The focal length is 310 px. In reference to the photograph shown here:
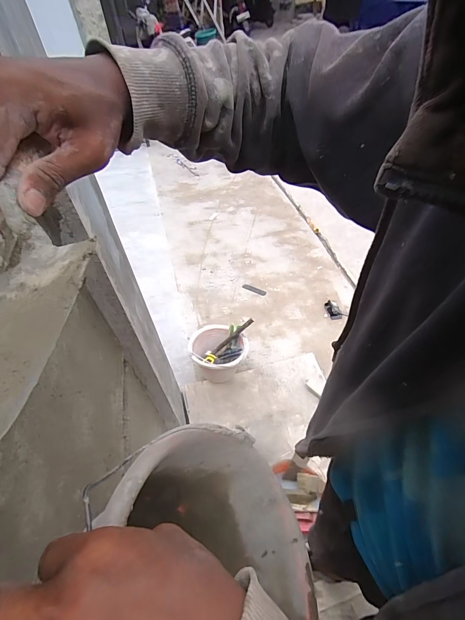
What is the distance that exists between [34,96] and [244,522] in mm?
433

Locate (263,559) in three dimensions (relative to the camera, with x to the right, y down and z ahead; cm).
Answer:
(3.4, 27.5, 34.4)

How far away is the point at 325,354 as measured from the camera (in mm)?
1436

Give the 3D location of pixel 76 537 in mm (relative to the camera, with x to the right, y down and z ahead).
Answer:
(-86, 125, 172)

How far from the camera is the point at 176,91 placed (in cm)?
25.1

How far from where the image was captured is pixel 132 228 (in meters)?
2.024

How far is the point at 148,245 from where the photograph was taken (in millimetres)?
2013

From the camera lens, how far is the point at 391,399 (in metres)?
0.237

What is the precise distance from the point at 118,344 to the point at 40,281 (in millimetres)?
513

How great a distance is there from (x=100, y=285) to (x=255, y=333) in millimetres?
1031

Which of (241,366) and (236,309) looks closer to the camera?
(241,366)

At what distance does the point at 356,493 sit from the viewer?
0.360 metres

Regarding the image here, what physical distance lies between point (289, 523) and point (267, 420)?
3.033 ft

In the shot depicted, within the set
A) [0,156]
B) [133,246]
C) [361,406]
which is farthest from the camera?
[133,246]

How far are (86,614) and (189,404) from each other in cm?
114.7

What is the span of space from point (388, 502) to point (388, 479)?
0.026m

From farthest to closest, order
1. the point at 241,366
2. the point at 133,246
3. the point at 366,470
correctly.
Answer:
the point at 133,246 → the point at 241,366 → the point at 366,470

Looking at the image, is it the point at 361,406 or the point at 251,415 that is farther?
the point at 251,415

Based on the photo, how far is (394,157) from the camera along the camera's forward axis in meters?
0.124

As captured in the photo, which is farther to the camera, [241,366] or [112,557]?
[241,366]

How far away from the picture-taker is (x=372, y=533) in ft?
1.105

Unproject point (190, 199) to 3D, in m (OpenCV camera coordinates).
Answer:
(-0.301, -0.785, 2.229)

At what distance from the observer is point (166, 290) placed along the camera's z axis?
1720 mm
